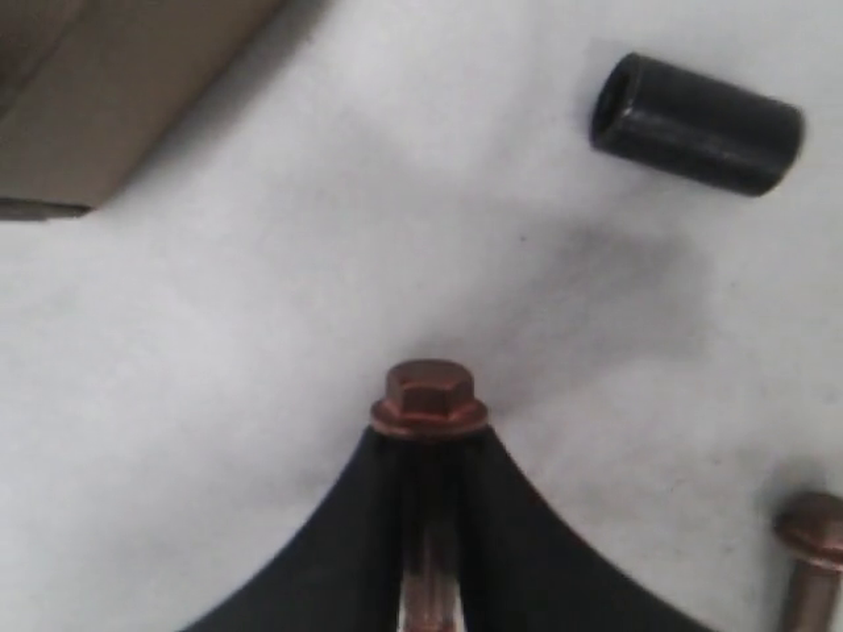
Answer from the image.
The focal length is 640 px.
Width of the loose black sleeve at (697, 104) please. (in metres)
0.019m
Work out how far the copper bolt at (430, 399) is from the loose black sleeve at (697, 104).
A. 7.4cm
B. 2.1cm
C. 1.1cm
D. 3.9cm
A
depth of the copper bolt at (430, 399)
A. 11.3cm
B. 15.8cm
A
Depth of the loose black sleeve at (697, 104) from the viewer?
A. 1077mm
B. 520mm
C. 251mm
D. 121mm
D
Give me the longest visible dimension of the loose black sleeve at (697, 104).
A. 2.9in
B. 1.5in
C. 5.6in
B
